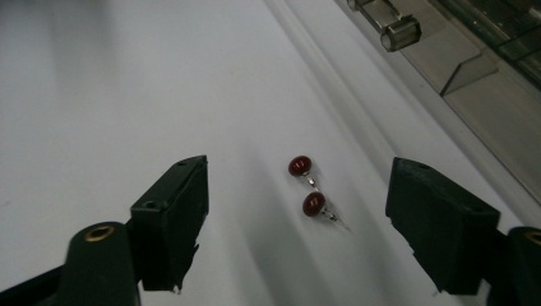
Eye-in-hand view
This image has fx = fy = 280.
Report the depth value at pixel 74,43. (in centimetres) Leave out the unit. 20.0
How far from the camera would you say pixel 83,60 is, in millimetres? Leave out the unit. 191
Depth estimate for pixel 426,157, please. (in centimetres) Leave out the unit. 12.8
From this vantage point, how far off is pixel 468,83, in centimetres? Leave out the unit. 9.8
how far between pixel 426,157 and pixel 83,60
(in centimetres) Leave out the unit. 22.2
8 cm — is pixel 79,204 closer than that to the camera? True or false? false
